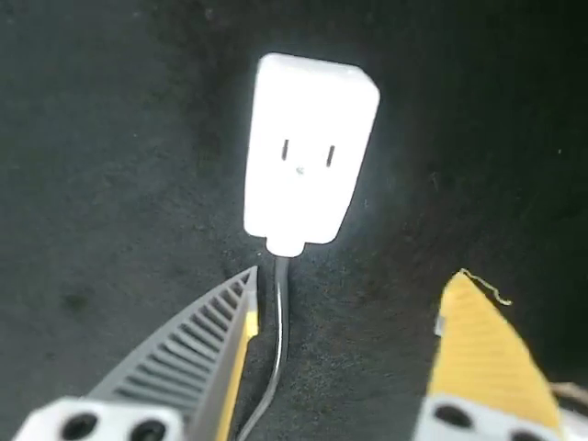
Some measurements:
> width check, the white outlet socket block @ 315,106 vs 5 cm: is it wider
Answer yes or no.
No
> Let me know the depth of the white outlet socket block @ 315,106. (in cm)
The depth is 10.5 cm.
